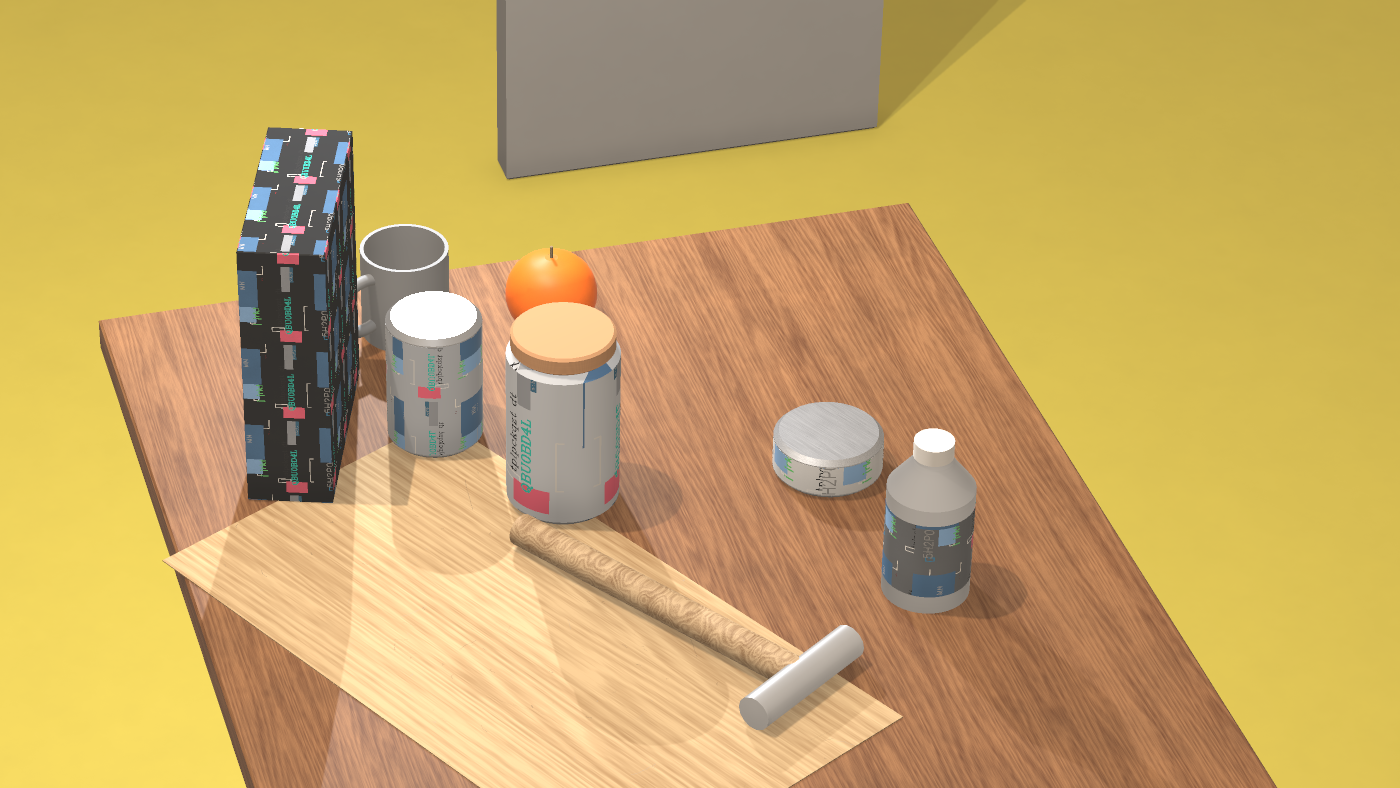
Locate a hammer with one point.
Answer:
(700, 623)

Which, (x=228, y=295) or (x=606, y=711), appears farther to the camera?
(x=228, y=295)

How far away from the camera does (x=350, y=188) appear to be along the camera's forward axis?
328.7cm

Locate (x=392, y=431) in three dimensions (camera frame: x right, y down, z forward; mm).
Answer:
(-237, 29, 3323)

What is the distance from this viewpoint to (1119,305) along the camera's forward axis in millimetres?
4694

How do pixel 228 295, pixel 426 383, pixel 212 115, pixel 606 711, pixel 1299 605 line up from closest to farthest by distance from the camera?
pixel 606 711, pixel 426 383, pixel 1299 605, pixel 228 295, pixel 212 115

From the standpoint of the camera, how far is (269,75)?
5055 mm

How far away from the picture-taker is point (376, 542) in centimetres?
322.9

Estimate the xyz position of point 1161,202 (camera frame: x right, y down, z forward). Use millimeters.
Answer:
(521, -216, 4868)

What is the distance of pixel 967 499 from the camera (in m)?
3.13

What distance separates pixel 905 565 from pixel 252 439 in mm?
501

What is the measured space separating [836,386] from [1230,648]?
0.93 metres

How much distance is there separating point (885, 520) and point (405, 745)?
0.40 m

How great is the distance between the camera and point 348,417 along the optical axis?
3.35 meters

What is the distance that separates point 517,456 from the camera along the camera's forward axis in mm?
3229

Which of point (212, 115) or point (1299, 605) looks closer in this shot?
point (1299, 605)

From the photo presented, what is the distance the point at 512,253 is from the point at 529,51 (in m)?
0.23

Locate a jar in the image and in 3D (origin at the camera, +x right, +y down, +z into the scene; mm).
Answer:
[563,413], at (-101, 14, 3187)

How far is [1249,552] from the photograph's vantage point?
433.1cm
